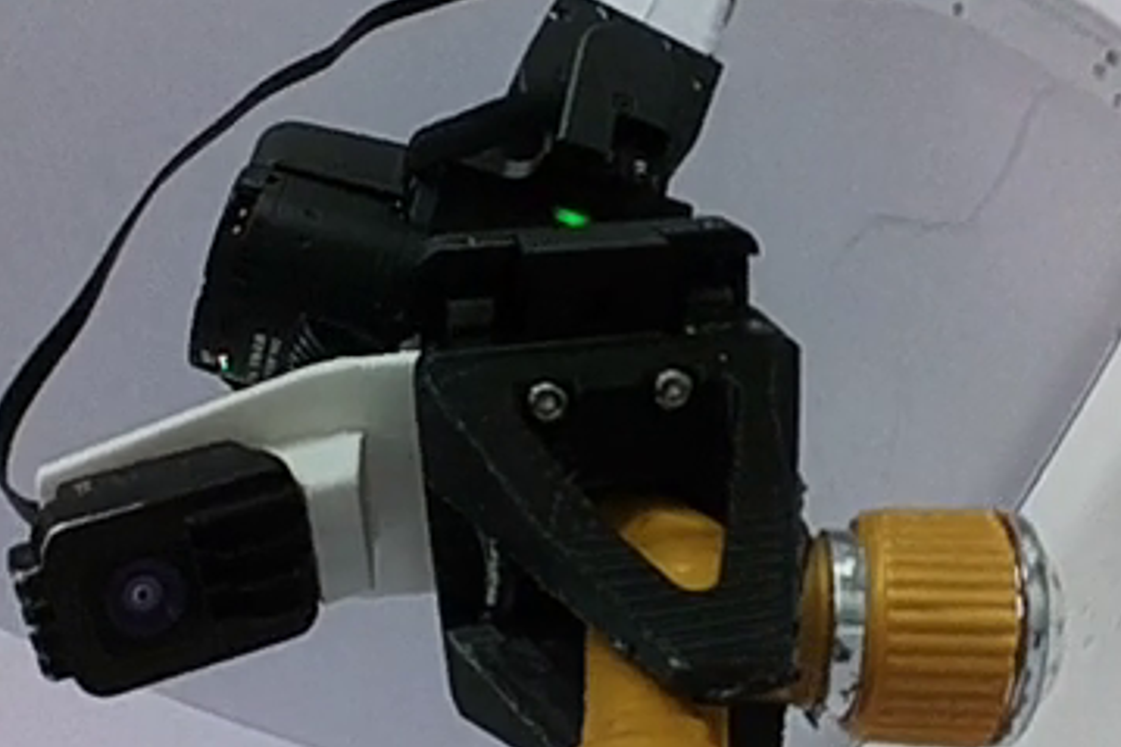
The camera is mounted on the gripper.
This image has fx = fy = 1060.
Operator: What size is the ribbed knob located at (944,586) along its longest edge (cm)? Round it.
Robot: I make the ribbed knob located at (944,586) about 3 cm.
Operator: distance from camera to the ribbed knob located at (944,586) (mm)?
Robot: Roughly 140 mm from the viewpoint.
